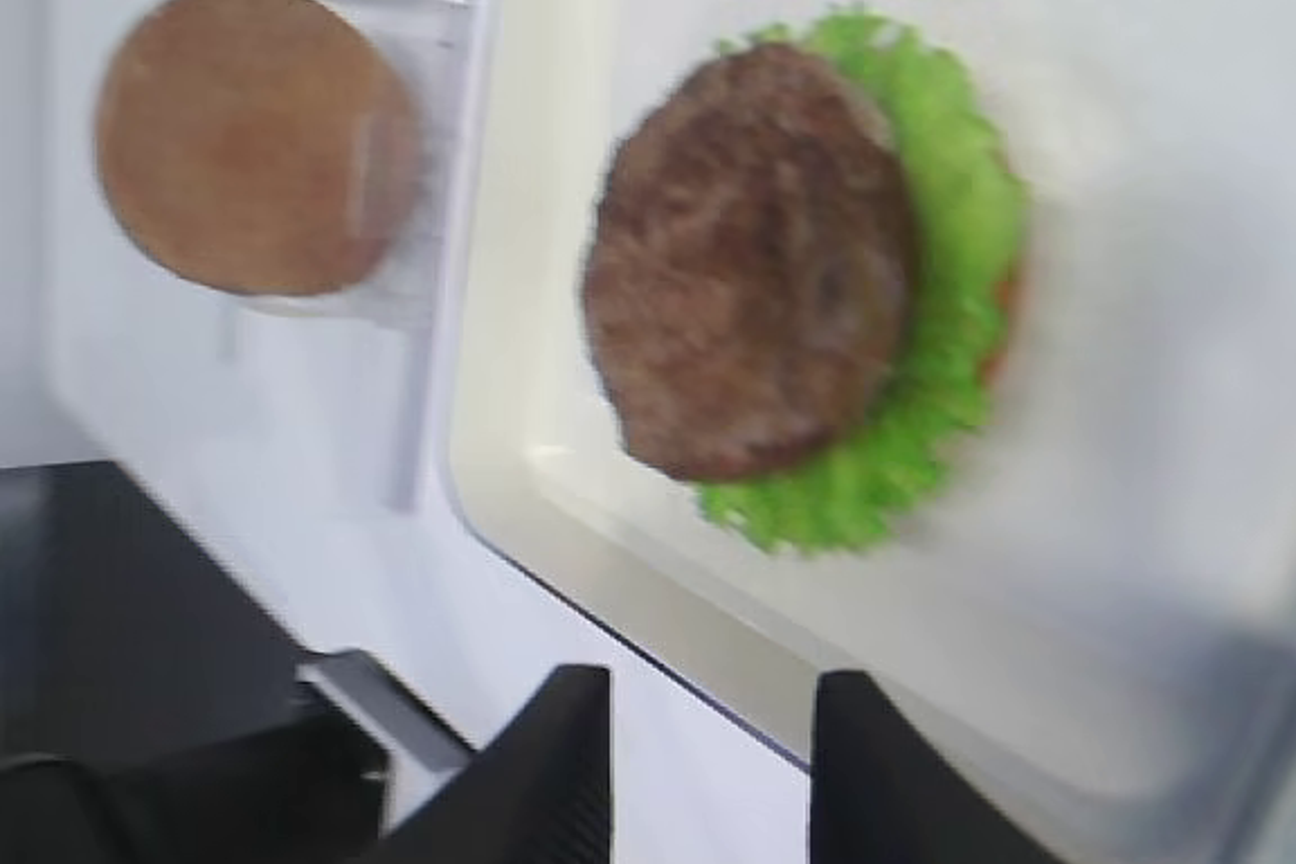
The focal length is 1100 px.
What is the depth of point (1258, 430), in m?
0.19
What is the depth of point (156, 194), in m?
0.32
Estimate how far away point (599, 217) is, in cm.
24.9
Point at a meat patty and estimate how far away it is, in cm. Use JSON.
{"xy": [752, 253], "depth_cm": 21.4}
